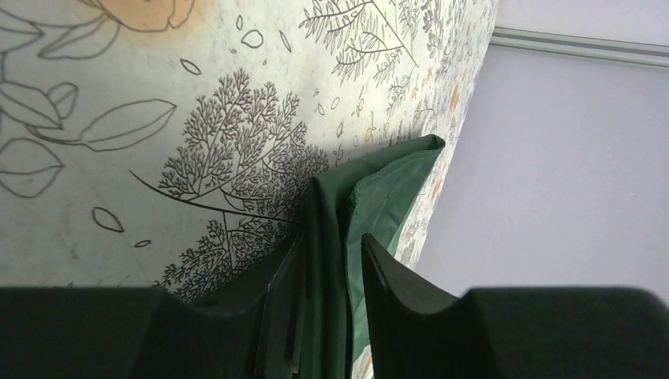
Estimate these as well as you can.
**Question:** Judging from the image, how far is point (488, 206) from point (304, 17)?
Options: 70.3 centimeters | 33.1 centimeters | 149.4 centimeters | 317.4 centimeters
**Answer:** 70.3 centimeters

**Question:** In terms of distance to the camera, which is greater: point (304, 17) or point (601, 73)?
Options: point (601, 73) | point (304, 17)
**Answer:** point (601, 73)

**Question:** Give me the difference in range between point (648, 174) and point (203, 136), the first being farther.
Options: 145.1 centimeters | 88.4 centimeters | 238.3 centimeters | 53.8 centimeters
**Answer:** 53.8 centimeters

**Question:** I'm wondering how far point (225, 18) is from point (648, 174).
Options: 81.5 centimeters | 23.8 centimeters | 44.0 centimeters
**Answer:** 81.5 centimeters

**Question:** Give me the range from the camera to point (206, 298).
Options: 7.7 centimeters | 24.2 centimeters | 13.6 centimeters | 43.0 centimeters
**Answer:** 7.7 centimeters

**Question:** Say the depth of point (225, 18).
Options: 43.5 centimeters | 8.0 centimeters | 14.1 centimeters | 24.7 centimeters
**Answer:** 8.0 centimeters

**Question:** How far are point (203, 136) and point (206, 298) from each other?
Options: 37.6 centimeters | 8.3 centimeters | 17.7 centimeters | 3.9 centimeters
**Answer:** 3.9 centimeters

